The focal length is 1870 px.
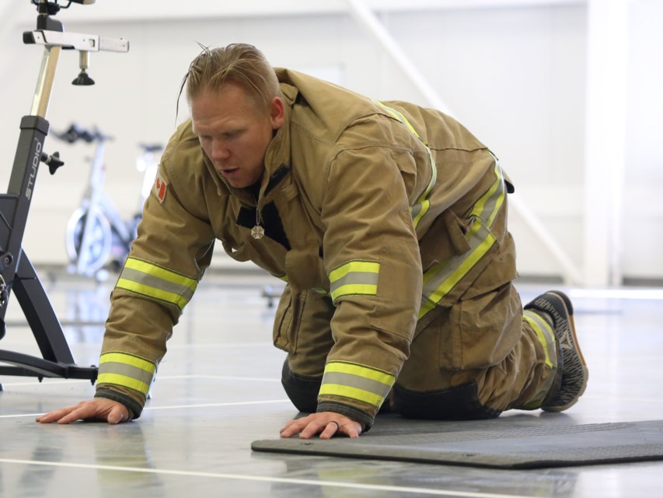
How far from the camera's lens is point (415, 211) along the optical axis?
4.04 meters

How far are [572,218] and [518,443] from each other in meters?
17.4

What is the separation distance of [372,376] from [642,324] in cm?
664

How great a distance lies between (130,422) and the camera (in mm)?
4133

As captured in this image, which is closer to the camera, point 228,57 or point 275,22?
point 228,57

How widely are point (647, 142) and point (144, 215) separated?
642 inches

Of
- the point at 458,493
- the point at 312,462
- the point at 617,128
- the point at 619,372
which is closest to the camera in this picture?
the point at 458,493

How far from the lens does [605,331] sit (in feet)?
30.0

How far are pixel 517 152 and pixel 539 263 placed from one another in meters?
1.30

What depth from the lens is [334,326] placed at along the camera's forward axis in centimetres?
362

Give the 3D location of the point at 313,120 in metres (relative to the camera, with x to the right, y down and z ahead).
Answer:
(-0.04, -0.27, 3.88)

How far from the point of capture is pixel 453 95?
21.4 meters

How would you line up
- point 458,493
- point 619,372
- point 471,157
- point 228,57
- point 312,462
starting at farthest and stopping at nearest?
point 619,372, point 471,157, point 228,57, point 312,462, point 458,493

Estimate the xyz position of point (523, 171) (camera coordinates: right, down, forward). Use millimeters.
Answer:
(2150, -866, 20945)

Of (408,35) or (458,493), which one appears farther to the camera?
(408,35)

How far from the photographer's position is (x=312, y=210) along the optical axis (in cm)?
388

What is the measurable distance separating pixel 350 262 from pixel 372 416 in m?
0.30

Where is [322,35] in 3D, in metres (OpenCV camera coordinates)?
(-0.11, -2.56, 22.39)

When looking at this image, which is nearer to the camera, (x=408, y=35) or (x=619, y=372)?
(x=619, y=372)

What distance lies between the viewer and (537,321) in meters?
4.90

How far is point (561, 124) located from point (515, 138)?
23.6 inches

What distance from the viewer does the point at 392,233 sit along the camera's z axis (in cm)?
360

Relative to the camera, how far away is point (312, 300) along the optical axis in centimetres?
470
